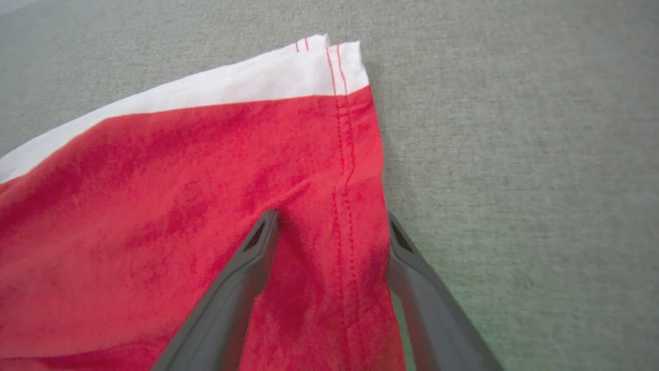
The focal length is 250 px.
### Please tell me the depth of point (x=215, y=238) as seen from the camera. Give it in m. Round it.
0.13

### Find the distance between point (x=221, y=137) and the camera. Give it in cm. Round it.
14

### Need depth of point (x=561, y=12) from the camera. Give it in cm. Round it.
13

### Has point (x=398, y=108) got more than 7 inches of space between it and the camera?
No

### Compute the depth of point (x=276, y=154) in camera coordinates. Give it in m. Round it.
0.13

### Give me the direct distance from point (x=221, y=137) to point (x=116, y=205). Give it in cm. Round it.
7

